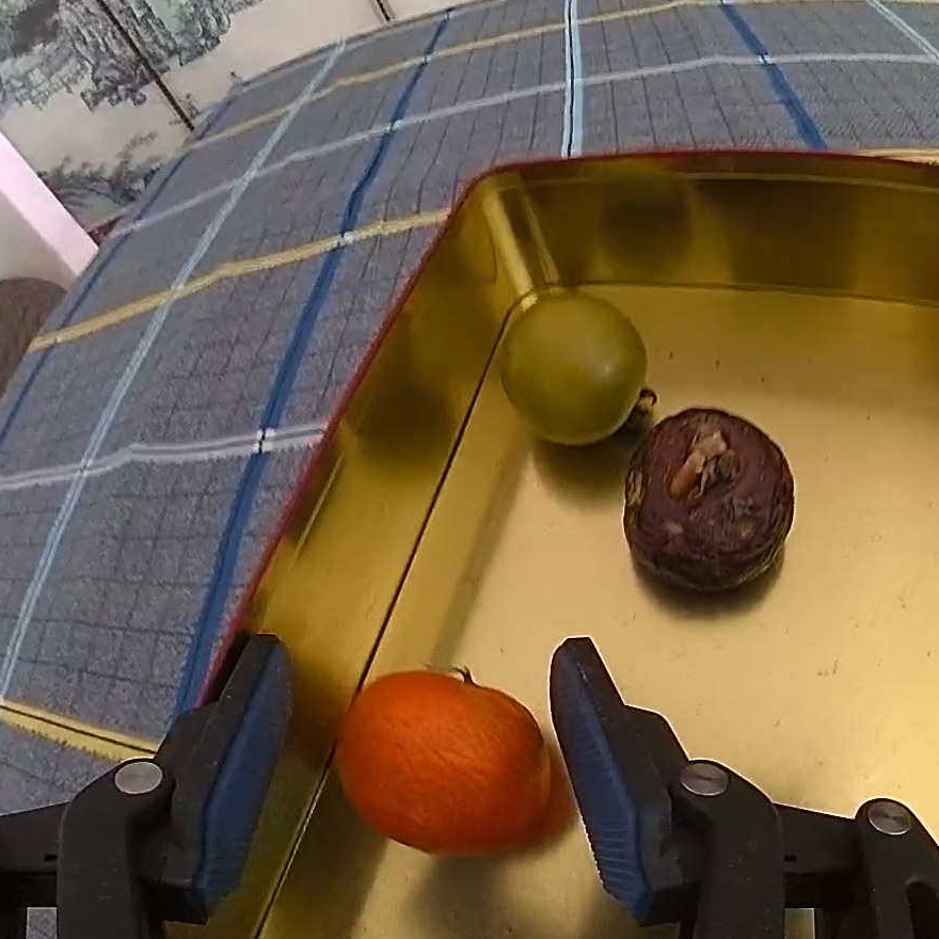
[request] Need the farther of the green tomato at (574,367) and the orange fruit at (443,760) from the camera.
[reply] the green tomato
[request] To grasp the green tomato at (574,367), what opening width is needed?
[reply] 1.4 inches
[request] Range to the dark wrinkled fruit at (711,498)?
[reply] 4.8 inches
